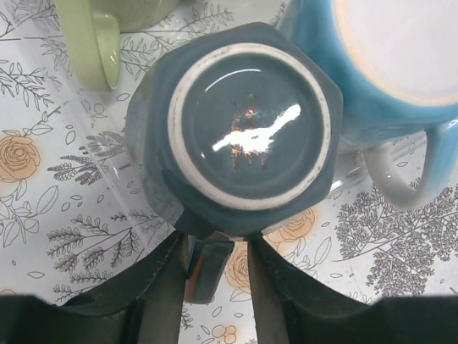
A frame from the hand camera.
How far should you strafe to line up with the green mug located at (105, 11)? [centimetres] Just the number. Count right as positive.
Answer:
-5.6
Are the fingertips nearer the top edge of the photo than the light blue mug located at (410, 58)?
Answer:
No
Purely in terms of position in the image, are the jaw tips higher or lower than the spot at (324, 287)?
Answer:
Higher
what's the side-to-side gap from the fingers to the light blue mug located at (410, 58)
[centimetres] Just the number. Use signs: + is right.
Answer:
6.8
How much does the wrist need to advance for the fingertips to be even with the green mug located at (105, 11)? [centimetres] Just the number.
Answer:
9.2
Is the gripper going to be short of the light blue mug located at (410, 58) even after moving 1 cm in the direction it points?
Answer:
Yes
